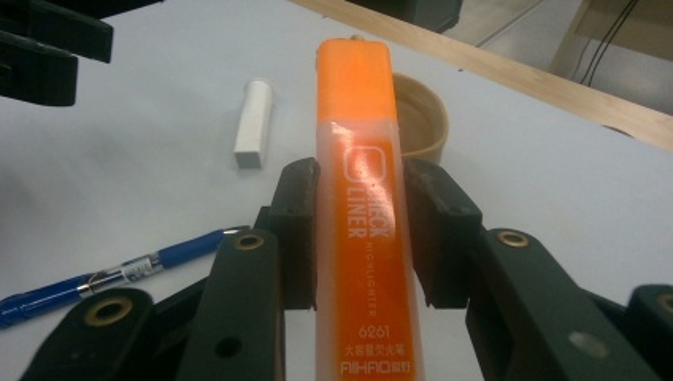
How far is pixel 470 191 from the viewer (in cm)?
24.8

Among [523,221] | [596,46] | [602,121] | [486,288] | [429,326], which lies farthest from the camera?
[596,46]

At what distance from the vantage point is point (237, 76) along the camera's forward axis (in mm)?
351

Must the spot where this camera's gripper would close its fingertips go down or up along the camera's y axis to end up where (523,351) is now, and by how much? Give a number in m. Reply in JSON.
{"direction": "down", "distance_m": 0.018}

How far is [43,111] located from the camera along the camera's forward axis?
30.7cm

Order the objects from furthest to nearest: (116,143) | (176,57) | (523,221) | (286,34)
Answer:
(286,34), (176,57), (116,143), (523,221)

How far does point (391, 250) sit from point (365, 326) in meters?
0.018

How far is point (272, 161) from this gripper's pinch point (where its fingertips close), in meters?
0.169

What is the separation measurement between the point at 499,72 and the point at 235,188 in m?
0.332

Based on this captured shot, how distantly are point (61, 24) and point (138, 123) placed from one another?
10.7 cm

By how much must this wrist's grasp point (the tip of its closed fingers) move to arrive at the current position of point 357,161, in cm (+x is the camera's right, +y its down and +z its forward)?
(-0.3, -1.4, -2.4)

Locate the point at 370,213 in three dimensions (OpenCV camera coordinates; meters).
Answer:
(0.008, 0.006, 0.083)

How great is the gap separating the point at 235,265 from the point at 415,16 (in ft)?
5.272

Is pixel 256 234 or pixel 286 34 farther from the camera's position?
pixel 286 34

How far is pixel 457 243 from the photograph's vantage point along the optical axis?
0.074 meters

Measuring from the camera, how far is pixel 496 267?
6.4 centimetres

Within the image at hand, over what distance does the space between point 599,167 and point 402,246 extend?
263mm

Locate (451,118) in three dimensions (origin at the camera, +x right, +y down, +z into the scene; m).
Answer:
(0.102, -0.064, 0.305)

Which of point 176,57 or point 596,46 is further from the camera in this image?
point 596,46

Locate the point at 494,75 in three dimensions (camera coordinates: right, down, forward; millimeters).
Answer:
(182, -132, 395)

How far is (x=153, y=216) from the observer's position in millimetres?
229

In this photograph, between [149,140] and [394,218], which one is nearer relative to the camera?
[394,218]

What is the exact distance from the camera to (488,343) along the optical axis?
68 mm

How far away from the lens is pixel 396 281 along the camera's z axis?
7.9cm

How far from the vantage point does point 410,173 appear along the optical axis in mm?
91

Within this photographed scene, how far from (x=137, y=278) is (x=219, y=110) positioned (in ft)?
0.553

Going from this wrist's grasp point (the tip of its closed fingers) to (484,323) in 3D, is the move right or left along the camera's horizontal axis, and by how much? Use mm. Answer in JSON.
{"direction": "right", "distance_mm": 22}
